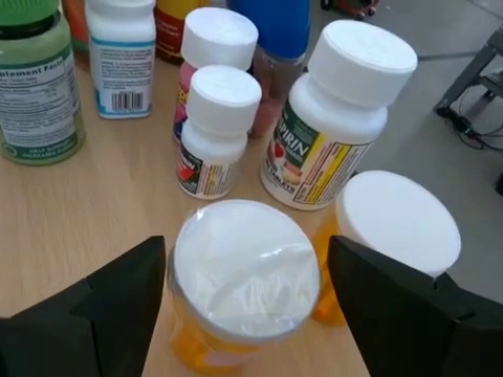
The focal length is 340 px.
- After a left-right flip of the picture, where would the white bottle at (119, 19) sit relative to the white cap at (362, 66): right or left?
- Right.
- If a robot asked for the rightmost of the white bottle at (119, 19) and the white cap at (362, 66) picked the white bottle at (119, 19), did it make a mistake?
- Yes.
